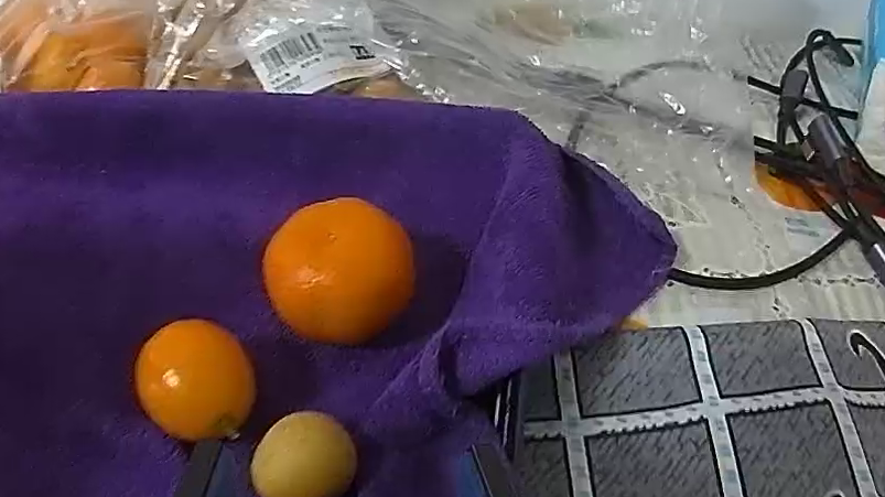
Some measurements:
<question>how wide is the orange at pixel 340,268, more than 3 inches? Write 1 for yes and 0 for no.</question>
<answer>0</answer>
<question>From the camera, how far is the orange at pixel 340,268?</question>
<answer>About 178 millimeters.</answer>
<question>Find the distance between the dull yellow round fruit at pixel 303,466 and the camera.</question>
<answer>155 millimeters from the camera.</answer>
